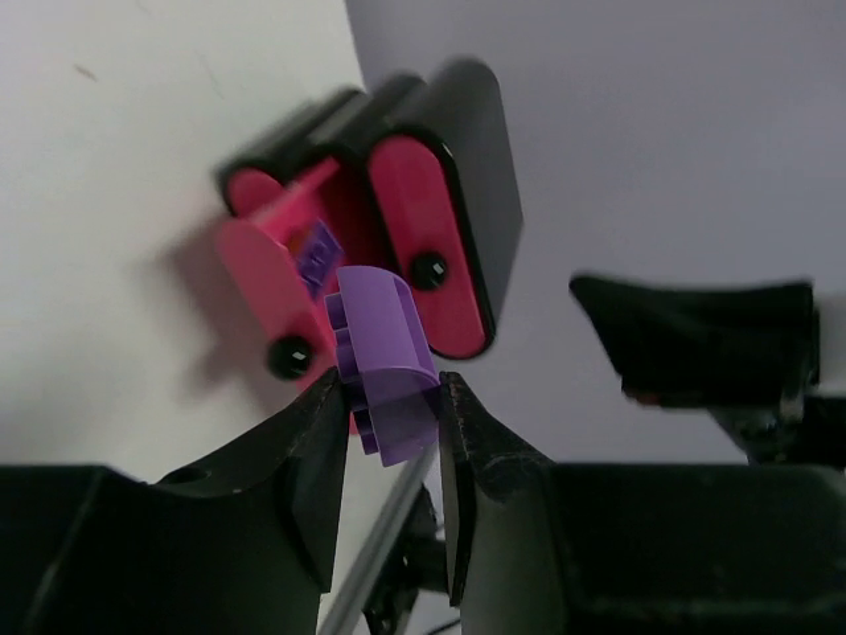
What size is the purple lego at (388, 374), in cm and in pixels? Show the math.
Actual size ≈ 5.8 cm
Opposite edges: (355, 265), (413, 455)
Apparent size = √((413 − 355)² + (455 − 265)²) = 199 px
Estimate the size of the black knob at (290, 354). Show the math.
Actual size ≈ 2.8 cm
Opposite edges: (290, 336), (290, 380)
Apparent size = 380 − 336 = 44 px
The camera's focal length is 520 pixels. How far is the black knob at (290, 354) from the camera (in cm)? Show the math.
Distance = focal length × actual size / apparent size = 520 × 2.8 / 44 = 33.1 cm
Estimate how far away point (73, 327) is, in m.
0.282
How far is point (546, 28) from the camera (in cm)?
60.2
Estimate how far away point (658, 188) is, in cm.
63.8
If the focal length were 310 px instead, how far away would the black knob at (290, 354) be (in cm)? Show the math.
Distance = focal length × actual size / apparent size = 310 × 2.8 / 44 = 19.7 cm
